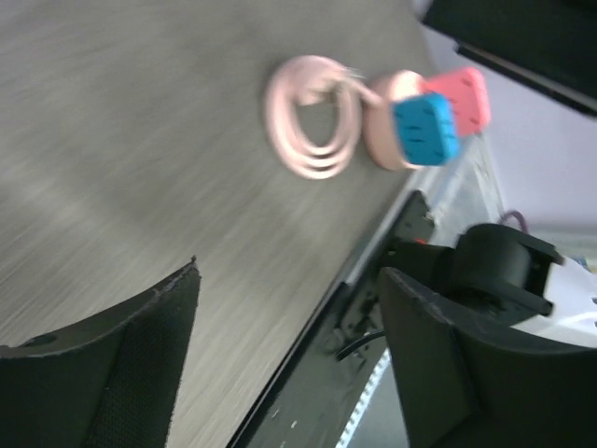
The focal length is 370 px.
If grasping right here misses the pink socket seen at (x=387, y=140), was the gripper too far to the left or right in the camera view?
Left.
Imagine a barrier running down the right edge of the frame. Which would be nearer to it sideways, the blue plug seen at (x=426, y=129) or the coil seen at (x=312, y=116)?
The blue plug.
Should a gripper that must stay clear of the blue plug seen at (x=426, y=129) avoid moving right from the coil seen at (x=312, y=116), as seen by the camera?
Yes.
